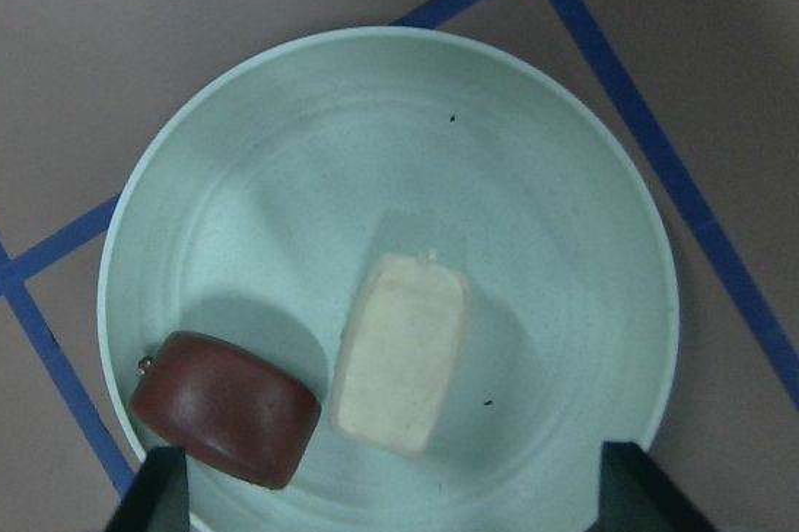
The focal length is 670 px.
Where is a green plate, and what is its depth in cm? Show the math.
Pixel: (564, 187)
Opposite edges: (98, 296), (678, 296)
Apparent span = 678 - 98 = 580 px
True span: about 19.8 cm
Distance = focal length * true span / apparent span = 670 * 19.8 / 580 = 22.9 cm
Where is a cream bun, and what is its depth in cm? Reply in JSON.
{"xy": [400, 354], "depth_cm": 21.2}
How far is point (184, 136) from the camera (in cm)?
23.8
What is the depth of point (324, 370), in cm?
25.5
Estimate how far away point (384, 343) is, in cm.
21.4
